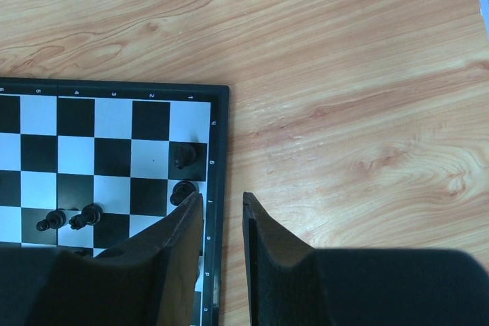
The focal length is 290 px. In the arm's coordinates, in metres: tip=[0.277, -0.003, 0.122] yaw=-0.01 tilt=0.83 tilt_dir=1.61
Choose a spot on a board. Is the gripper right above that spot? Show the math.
Board: pixel (73, 140)
Where the gripper would land: (233, 179)
Error right in the image ≈ -0.133 m
Error up in the image ≈ 0.033 m
Image right, in the arm's axes = (cos(yaw), sin(yaw)) = (cos(-0.01), sin(-0.01)) = (1.000, -0.010)
Image up, in the arm's axes = (-sin(yaw), cos(yaw)) = (0.010, 1.000)
Move = error right × image right + error up × image up = -0.133 × (1.000, -0.010) + 0.033 × (0.010, 1.000) = (-0.133, 0.034) m
Target = tip + move = (0.277, -0.003) + (-0.133, 0.034) = (0.144, 0.031) m
Length of the move = √((-0.133)² + 0.034²) = 0.137 m
Lined up (within 0.02 m)? 0.137 ≥ 0.02, so no
